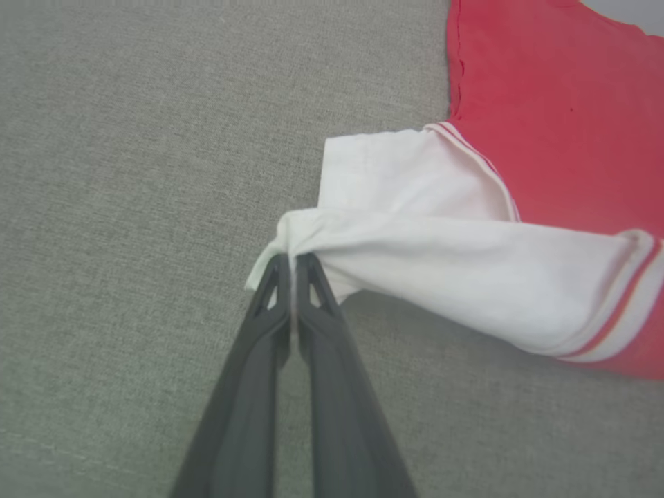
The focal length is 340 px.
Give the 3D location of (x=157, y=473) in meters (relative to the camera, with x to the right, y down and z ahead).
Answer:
(-0.061, 0.079, 0.115)

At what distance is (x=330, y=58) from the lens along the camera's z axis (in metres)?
0.210

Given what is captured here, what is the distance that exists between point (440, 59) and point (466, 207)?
0.131m

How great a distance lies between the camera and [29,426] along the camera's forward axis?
0.367 feet

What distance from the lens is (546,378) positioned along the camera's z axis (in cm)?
14.8

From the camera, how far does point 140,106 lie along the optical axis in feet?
0.557

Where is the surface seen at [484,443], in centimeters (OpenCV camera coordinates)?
(5.9, 7.5, 13.5)

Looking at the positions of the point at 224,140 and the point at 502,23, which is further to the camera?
the point at 502,23

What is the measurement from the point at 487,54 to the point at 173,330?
0.266 metres

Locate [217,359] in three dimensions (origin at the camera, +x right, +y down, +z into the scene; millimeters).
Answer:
(-45, 43, 130)

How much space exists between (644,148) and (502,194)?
0.463 ft

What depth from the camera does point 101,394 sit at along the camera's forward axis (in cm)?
12.0

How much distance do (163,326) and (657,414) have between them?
215mm

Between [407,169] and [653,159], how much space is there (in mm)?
184

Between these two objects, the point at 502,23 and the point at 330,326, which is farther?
the point at 502,23

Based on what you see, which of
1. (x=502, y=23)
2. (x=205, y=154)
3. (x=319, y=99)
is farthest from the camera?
(x=502, y=23)

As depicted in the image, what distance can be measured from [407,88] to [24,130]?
0.211 m

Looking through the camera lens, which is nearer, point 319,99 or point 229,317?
point 229,317

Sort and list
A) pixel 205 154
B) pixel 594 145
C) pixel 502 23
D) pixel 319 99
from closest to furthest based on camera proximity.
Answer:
pixel 205 154, pixel 319 99, pixel 594 145, pixel 502 23

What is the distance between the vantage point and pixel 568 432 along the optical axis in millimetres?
142

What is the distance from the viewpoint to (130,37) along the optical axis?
0.646 ft

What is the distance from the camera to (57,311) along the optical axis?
12.6 cm

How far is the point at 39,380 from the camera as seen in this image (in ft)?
0.387
